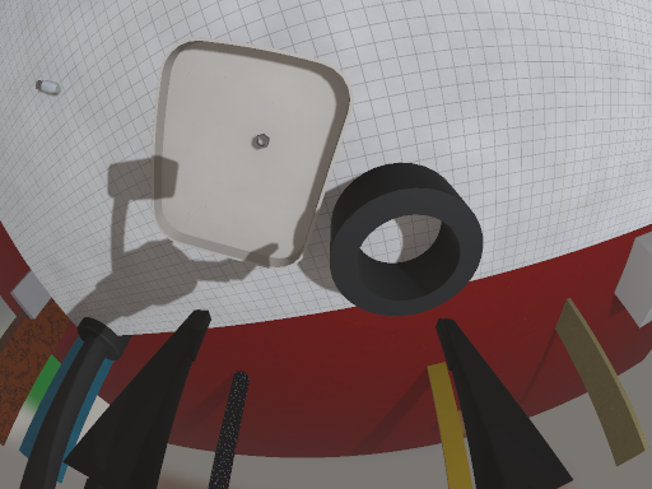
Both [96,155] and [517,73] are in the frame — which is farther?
[96,155]

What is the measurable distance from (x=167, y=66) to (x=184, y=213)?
124mm

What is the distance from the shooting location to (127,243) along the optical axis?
25.7 centimetres

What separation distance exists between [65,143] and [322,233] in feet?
0.895

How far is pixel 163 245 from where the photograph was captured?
0.841 ft

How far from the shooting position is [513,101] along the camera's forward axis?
0.170 m

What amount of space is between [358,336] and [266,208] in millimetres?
1705

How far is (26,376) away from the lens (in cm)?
126.4

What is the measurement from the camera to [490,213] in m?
0.226

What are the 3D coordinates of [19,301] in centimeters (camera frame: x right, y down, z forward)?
(-224.5, 41.5, 125.1)

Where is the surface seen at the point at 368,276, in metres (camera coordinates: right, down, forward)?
(0.034, 0.026, 0.229)

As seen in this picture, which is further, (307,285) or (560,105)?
(307,285)

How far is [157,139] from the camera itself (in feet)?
0.606

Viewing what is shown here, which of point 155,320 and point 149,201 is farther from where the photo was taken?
point 155,320

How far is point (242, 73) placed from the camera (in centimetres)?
16.9

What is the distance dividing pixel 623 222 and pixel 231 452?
2254 millimetres

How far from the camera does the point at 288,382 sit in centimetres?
218.2
